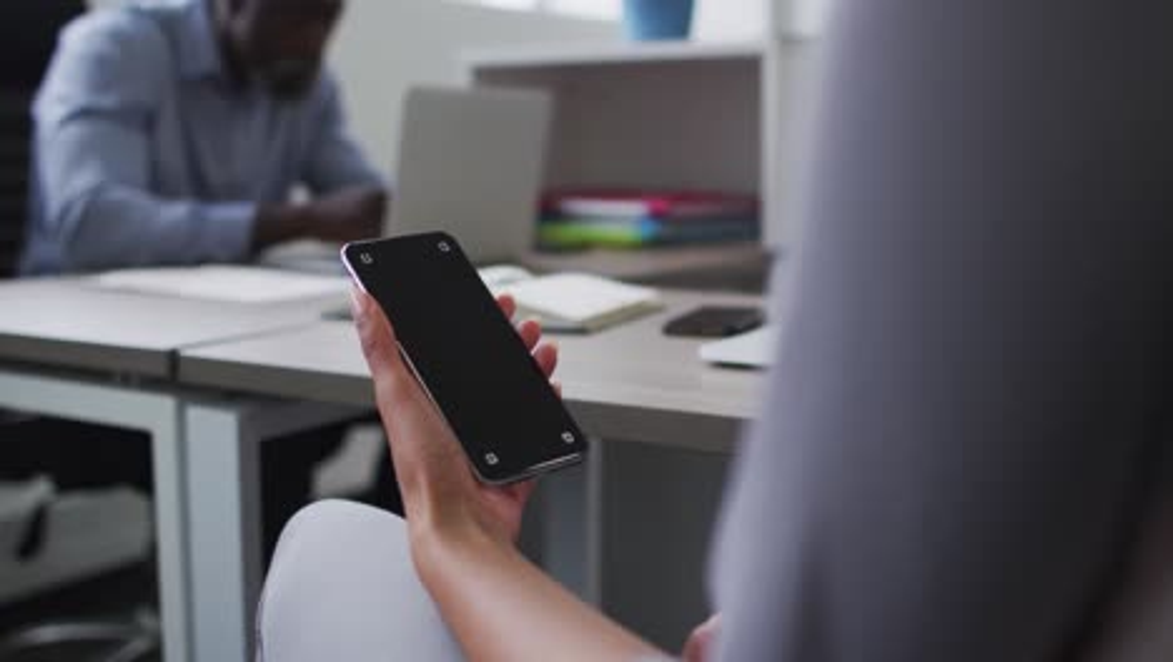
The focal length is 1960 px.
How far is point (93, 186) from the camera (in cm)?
212.2
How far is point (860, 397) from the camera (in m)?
0.912
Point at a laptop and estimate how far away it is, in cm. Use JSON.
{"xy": [459, 174], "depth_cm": 194.2}
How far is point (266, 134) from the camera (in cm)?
246.4
